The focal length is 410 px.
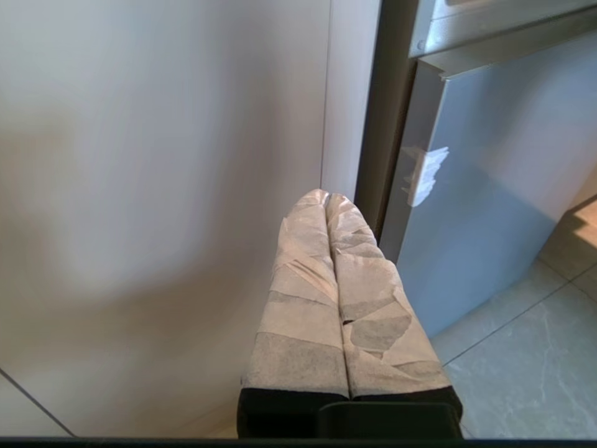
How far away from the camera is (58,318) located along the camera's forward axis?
47.4 centimetres

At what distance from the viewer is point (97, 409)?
63.4 centimetres

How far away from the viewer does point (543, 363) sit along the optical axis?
3.453 ft

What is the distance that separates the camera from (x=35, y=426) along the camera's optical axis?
1.885 feet

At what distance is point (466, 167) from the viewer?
0.598m

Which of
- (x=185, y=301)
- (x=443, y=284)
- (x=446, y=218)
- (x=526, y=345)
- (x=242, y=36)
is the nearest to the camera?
(x=242, y=36)

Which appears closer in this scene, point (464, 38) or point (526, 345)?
point (464, 38)

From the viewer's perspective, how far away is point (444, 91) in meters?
0.463

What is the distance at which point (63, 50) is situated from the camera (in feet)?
1.025

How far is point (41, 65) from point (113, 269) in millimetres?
241

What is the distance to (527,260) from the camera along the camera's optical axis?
1.103 metres

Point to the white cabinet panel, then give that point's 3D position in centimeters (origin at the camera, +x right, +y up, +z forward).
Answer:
(109, 186), at (-19.1, 3.8, 40.4)

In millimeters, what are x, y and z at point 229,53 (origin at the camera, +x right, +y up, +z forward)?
(-66, 163, 387)

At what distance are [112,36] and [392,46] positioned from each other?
325 millimetres

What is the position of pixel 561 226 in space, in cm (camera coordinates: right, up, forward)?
(89.3, -0.8, 138.5)

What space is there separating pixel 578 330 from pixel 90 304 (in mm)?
1219

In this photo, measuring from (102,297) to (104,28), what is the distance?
0.313m
